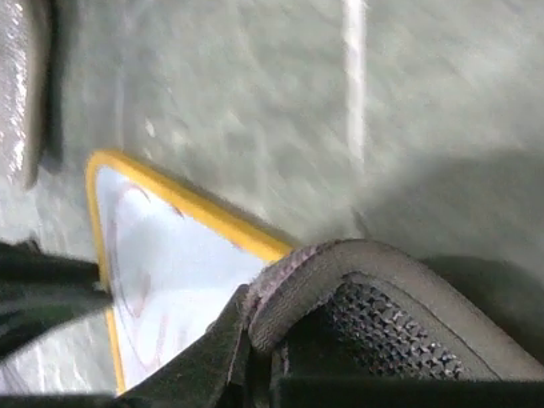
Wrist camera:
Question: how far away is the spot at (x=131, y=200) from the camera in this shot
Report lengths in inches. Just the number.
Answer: 9.2

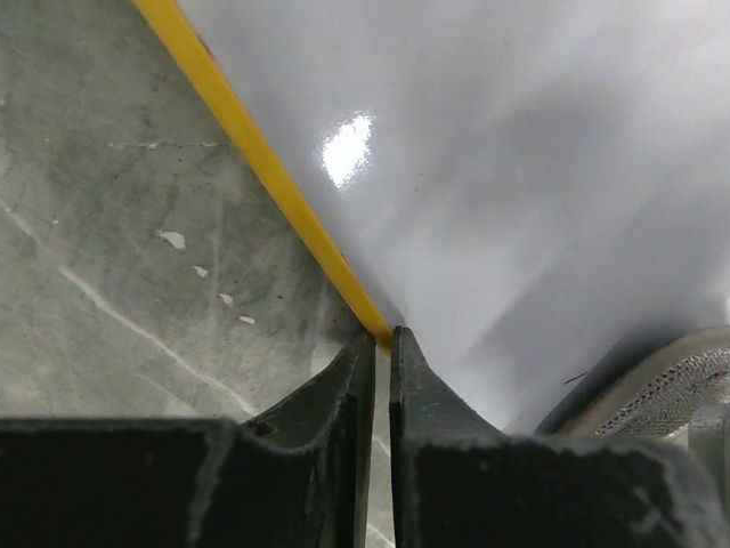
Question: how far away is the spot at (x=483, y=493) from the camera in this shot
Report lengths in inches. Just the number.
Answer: 1.2

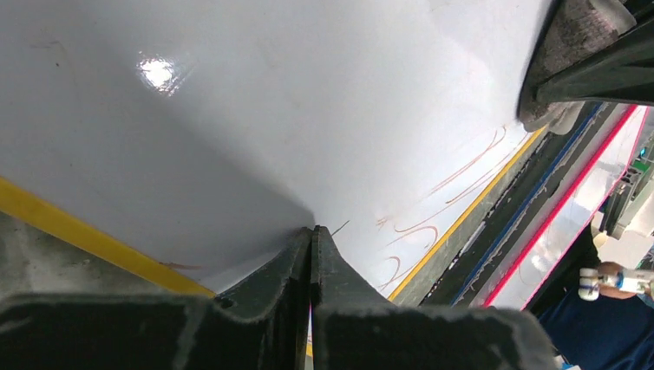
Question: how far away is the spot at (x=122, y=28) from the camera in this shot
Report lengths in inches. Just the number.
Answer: 3.1

